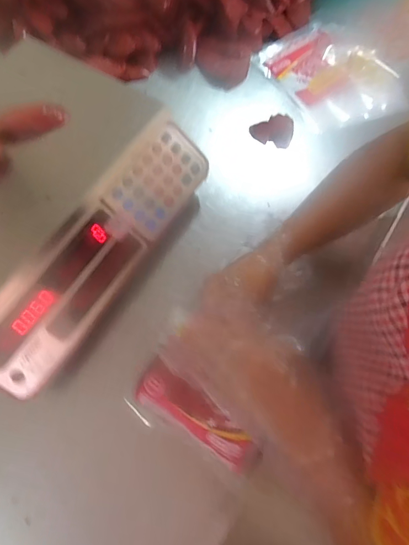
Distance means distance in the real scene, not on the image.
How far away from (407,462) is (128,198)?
334 millimetres

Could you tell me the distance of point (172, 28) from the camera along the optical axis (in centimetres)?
55.9

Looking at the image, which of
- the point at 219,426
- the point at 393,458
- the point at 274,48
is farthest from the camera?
the point at 274,48

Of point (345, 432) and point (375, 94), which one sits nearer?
point (345, 432)

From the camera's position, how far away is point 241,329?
374 millimetres

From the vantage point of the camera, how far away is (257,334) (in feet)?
1.22

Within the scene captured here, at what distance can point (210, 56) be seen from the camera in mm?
580

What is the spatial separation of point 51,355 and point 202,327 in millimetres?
165

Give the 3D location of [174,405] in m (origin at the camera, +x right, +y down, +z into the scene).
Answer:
(-0.035, 0.138, 0.419)

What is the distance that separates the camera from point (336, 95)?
575 millimetres

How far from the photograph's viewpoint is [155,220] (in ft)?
1.45

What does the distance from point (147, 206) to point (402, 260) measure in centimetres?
27.0

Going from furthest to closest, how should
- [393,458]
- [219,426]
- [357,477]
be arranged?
[219,426] → [357,477] → [393,458]

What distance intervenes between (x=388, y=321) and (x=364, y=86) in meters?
0.46

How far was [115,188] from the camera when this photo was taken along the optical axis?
1.352 ft

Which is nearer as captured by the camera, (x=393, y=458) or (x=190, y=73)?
(x=393, y=458)

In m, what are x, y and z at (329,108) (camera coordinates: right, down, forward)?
(0.197, -0.260, 0.570)

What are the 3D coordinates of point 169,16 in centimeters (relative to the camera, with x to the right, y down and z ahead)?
(-5.7, -42.2, 55.0)

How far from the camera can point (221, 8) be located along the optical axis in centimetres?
56.0

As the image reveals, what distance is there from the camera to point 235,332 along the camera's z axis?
1.224 ft

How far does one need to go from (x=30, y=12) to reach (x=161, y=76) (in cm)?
25.3

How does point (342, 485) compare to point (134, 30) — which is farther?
point (134, 30)

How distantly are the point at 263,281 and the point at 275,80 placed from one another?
0.39 m
